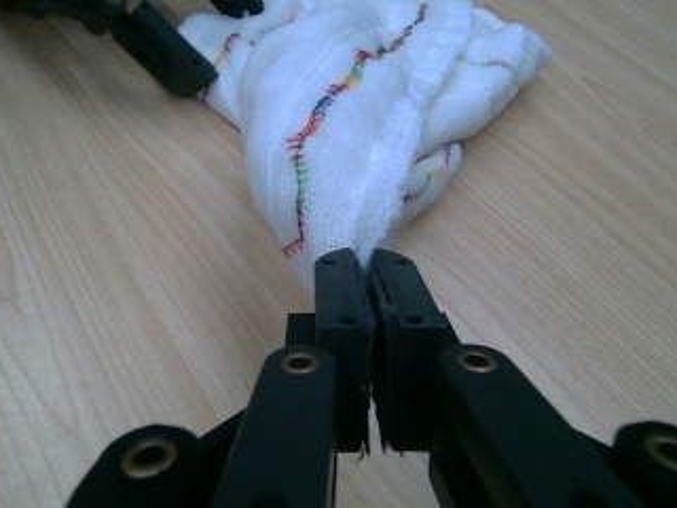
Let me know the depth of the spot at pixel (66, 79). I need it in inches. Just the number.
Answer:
8.3
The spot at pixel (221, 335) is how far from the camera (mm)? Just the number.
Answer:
160
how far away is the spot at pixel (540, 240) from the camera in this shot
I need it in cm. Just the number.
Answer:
20.1
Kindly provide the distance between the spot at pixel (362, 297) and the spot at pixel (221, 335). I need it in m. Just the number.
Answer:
0.088
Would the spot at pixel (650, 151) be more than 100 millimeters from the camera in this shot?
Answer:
yes
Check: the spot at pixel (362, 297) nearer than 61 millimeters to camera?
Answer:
no
